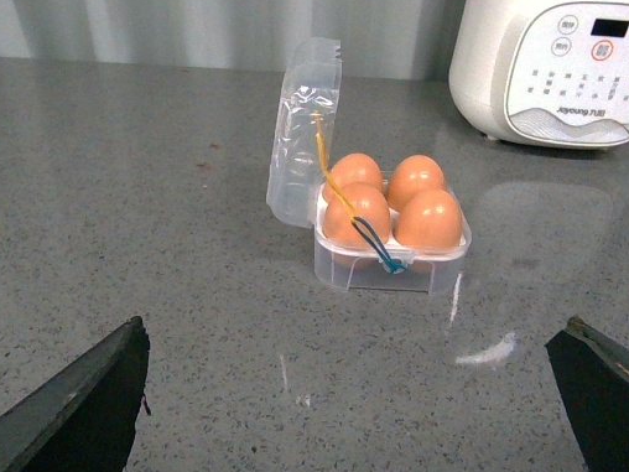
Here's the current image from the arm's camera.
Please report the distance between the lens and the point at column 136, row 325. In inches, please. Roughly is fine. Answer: It's roughly 4 inches from the lens.
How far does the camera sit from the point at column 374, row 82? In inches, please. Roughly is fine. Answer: Close to 29 inches.
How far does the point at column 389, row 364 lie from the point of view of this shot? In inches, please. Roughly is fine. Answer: Roughly 11 inches.
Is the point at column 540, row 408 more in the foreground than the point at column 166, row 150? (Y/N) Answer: Y
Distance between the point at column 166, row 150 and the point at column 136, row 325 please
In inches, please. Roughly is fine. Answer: approx 17 inches
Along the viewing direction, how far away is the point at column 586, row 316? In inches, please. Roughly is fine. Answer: It's 12 inches away.
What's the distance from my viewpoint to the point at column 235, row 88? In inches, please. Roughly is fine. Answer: The camera is 27 inches from the point at column 235, row 88.
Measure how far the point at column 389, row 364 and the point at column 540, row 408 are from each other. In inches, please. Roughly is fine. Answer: About 3 inches apart.
